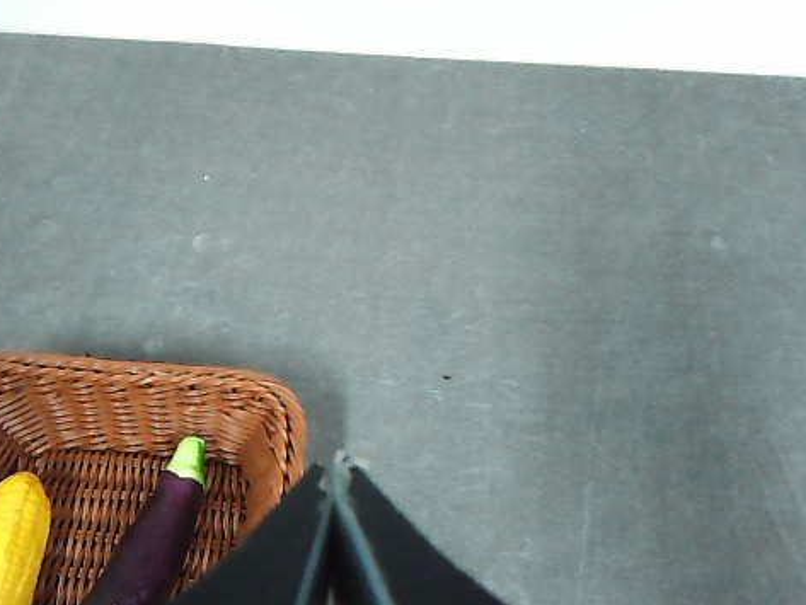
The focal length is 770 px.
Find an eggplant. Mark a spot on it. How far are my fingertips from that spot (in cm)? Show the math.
Where the fingertips would meet: pixel (341, 480), depth: about 13.4 cm
Eggplant: pixel (137, 580), depth: about 36.5 cm
Ahead = object depth - fingertip depth = 36.5 - 13.4 = 23.1 cm
Right of the fingertips: about -9.7 cm
Down from the fingertips: about 9.2 cm
Total distance = sqrt(ahead^2 + right^2 + down^2) = sqrt(23.1^2 + (-9.7)^2 + 9.2^2) = 26.7 cm
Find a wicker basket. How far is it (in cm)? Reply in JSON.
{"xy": [87, 423], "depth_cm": 41.7}
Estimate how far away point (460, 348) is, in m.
0.49
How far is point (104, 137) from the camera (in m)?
0.56
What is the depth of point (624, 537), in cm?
43.1
